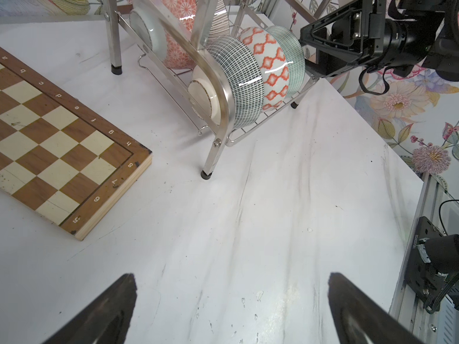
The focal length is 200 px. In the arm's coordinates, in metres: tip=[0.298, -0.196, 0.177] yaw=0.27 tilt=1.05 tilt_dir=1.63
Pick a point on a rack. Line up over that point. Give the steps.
Rack: pixel (191, 41)
Going straight down, the gripper lands at: (180, 297)
Gap right in the picture ≈ -0.037 m, after correcting for the viewing angle (in raw pixels, the point is right of the landing spot)
Gap up in the picture ≈ 0.198 m
Picture right, in the arm's axes = (cos(yaw), sin(yaw)) = (cos(0.27), sin(0.27)) = (0.964, 0.267)
Picture up, in the arm's axes = (-sin(yaw), cos(yaw)) = (-0.267, 0.964)
Move = gap right × picture right + gap up × picture up = -0.037 × (0.964, 0.267) + 0.198 × (-0.267, 0.964) = (-0.089, 0.181) m
Goal = tip + move = (0.298, -0.196) + (-0.089, 0.181) = (0.209, -0.015) m
Length of the move = √((-0.089)² + 0.181²) = 0.202 m
Lined up already (within 0.02 m)? 0.202 ≥ 0.02, so no
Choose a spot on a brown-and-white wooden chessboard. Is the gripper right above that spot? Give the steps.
Brown-and-white wooden chessboard: pixel (29, 138)
Going straight down, the gripper lands at: (180, 297)
Gap right in the picture ≈ -0.185 m
Gap up in the picture ≈ 0.138 m
Picture right, in the arm's axes = (cos(yaw), sin(yaw)) = (cos(0.27), sin(0.27)) = (0.964, 0.267)
Picture up, in the arm's axes = (-sin(yaw), cos(yaw)) = (-0.267, 0.964)
Move = gap right × picture right + gap up × picture up = -0.185 × (0.964, 0.267) + 0.138 × (-0.267, 0.964) = (-0.215, 0.084) m
Goal = tip + move = (0.298, -0.196) + (-0.215, 0.084) = (0.083, -0.112) m
Length of the move = √((-0.215)² + 0.084²) = 0.231 m
Lined up (within 0.02 m)? 0.231 ≥ 0.02, so no
